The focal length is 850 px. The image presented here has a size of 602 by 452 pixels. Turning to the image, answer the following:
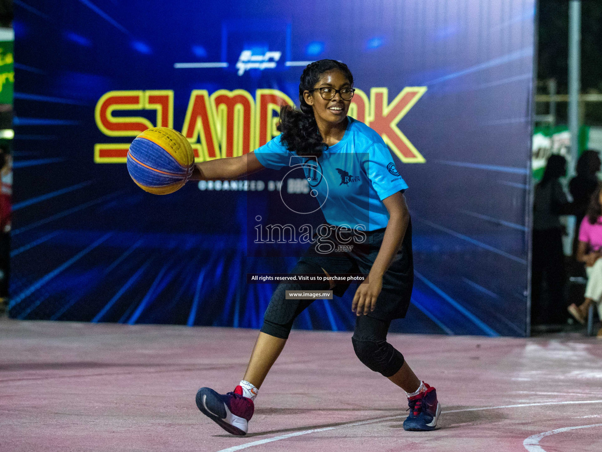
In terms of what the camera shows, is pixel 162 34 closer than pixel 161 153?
No

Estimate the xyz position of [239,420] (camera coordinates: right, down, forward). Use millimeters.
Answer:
(-334, 1050, 4597)

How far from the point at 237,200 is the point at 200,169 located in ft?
17.2

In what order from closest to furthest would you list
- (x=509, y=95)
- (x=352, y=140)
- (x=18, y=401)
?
(x=352, y=140), (x=18, y=401), (x=509, y=95)

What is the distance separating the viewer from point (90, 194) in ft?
34.8

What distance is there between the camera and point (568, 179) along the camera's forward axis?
50.7 feet

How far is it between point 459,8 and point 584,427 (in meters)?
5.94

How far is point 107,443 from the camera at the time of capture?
4458mm

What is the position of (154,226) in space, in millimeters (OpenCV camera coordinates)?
(-1800, 8, 10429)

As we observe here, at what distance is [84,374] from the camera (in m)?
6.89

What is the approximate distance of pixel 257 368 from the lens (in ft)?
15.5

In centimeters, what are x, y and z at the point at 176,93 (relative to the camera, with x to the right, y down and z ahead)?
(-151, -161, 1036)

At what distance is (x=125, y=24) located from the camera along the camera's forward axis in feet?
34.5

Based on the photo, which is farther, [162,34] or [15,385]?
[162,34]

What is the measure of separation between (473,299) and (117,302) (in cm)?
435

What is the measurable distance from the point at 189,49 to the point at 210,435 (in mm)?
6556

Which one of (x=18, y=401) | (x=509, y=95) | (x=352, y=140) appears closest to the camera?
(x=352, y=140)

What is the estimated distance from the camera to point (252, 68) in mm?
10146

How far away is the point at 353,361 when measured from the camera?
7957mm

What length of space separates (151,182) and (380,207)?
132 cm

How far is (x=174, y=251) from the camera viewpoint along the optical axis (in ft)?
34.1

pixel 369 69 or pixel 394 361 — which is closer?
pixel 394 361

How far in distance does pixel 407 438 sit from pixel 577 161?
25.8 ft
